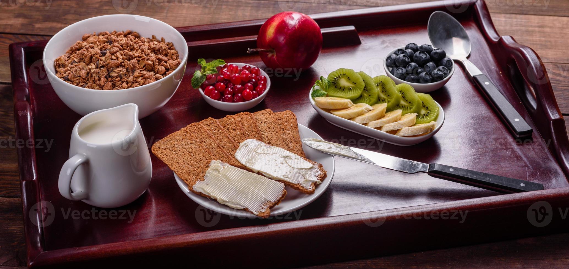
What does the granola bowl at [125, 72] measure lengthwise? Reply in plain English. Estimated 14.4 cm.
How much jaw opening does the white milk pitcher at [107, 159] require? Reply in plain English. Just about 9.6 cm.
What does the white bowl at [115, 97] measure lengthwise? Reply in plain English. Probably 14.6 cm.
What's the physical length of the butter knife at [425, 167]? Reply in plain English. Around 23.5 cm, longest side.
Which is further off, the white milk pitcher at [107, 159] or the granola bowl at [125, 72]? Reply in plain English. The granola bowl is the farther one.
